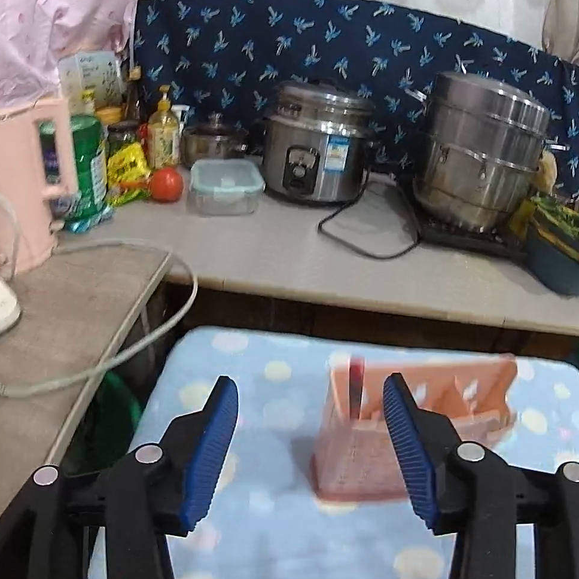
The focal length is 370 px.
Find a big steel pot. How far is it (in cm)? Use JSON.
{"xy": [319, 133], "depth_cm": 70.5}
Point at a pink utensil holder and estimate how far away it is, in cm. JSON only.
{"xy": [355, 466], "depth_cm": 28.4}
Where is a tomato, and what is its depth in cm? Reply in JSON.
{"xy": [165, 185], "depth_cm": 71.5}
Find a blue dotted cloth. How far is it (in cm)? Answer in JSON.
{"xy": [279, 566], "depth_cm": 26.0}
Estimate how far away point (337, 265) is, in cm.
63.0
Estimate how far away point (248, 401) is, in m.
0.42
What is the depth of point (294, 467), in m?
0.35
